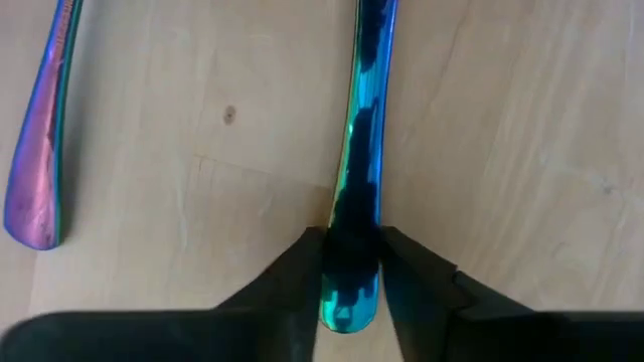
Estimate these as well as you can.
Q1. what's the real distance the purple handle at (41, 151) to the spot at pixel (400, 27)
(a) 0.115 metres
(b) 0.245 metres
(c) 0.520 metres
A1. (a) 0.115 metres

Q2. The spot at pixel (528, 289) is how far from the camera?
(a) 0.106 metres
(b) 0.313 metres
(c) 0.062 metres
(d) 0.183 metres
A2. (a) 0.106 metres

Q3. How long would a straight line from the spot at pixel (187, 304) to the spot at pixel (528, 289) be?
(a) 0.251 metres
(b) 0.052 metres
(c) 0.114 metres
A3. (c) 0.114 metres

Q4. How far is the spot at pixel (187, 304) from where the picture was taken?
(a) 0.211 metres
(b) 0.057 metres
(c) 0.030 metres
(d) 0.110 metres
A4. (d) 0.110 metres

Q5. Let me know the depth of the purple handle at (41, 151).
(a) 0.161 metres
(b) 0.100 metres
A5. (b) 0.100 metres

